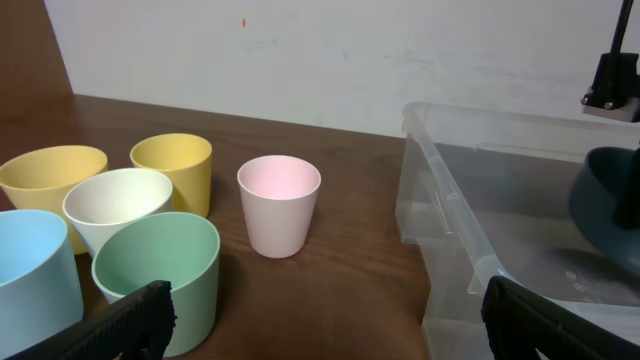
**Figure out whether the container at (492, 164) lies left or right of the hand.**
Should be right.

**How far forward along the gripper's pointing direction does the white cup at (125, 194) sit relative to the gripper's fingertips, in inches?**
That'd be 7.3 in.

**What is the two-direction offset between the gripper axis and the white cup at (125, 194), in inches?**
In the tool frame, pointing the fingers straight at the white cup at (125, 194) calls for a shift of 7.0 in left and 2.6 in down.

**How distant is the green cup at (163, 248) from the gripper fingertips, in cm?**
About 20.2 cm.

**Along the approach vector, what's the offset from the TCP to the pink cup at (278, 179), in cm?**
Around 23.7 cm to go.

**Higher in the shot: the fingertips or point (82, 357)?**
The fingertips are higher in the shot.

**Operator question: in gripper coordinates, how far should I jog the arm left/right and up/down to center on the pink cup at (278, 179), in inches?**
Aligning the claw with the pink cup at (278, 179) in the gripper's own frame takes 1.8 in left and 3.0 in down.

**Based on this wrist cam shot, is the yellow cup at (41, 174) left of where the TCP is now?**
yes

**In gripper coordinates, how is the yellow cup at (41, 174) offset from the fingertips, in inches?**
It's 10.4 in left, 2.2 in down and 8.0 in forward in the gripper's frame.

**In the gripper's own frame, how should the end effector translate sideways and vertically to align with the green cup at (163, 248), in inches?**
To line the gripper up with the green cup at (163, 248) in its own frame, it should move 4.9 in left and 3.4 in down.

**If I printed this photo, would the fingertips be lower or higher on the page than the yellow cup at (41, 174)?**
The fingertips are lower in the photo.

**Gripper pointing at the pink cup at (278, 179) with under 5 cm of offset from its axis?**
no

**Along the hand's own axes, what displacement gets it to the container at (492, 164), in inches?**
Using the gripper's own axes, the move from the fingertips to the container at (492, 164) is 8.0 in right, 3.2 in down and 11.3 in forward.

